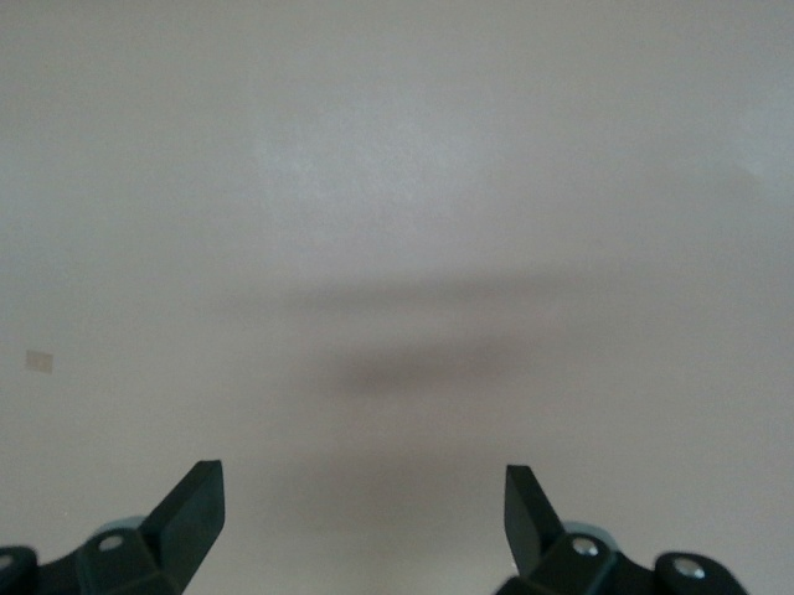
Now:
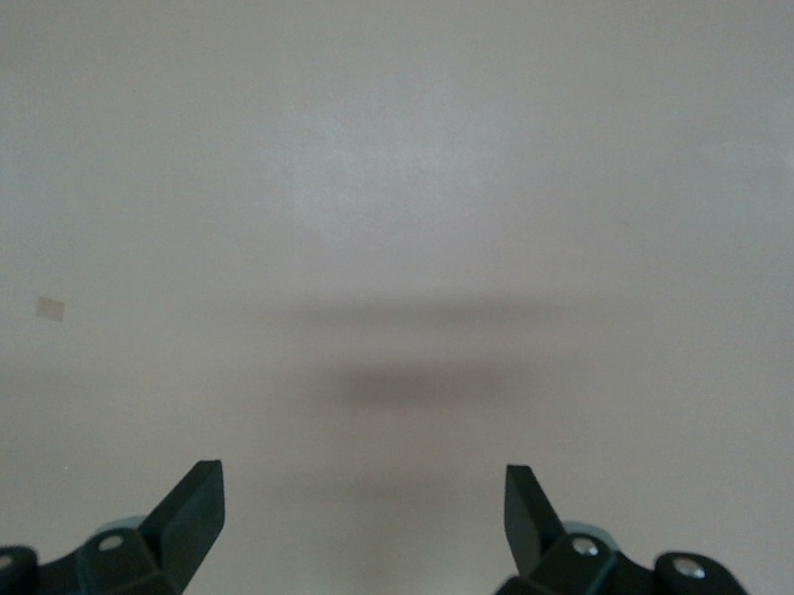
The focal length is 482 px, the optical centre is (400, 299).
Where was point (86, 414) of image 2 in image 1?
[81, 462]
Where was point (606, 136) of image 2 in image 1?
[575, 161]
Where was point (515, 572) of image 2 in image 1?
on the gripper
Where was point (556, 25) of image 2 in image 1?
[519, 55]
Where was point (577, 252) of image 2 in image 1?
[554, 275]
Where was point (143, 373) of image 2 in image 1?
[134, 419]
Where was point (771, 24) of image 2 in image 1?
[729, 43]
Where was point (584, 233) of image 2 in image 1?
[560, 257]
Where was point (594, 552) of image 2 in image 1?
on the gripper
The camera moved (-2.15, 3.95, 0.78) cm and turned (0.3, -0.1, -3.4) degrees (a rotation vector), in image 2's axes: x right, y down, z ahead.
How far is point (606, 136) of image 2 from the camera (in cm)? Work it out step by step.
Same point in image 1: (575, 161)
Lens distortion: small
With the camera's turn undone = (575, 161) rotated by (-0.3, 0.1, 3.4) degrees = (583, 174)
Disparity in y = 174 − 136 = 38 px
Pixels from centre = 174 − 299 = -125 px
Depth = (focal length × move down − pixels from centre × move ahead) / disparity = (482 × 3.95 − (-125) × 0.78) / 38 = (1903.9 − (-97.5)) / 38 = 2001.4 / 38 = 52.7 cm
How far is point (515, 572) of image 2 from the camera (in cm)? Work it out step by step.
Same point in image 1: it moves with the camera, so can't triangulate
Estimated depth ≈ 59.9 cm
